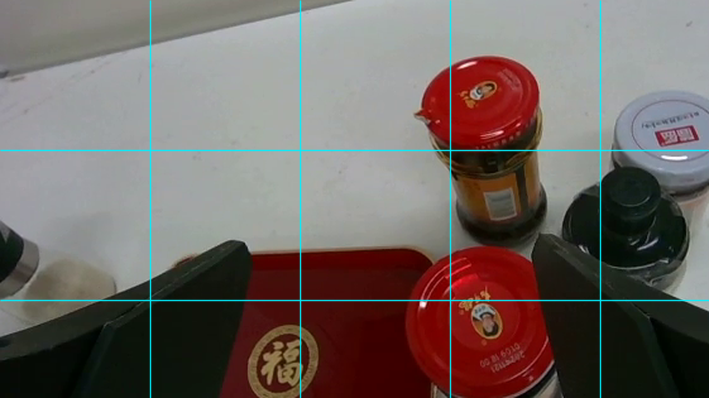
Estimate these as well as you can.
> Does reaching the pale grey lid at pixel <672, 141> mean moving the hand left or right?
Right
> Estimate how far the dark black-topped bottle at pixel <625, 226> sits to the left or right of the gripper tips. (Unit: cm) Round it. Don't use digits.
Right ten centimetres
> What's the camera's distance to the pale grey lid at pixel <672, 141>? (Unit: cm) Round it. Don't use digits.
Twenty-seven centimetres
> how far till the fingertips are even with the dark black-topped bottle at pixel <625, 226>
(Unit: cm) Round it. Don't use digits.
Five centimetres
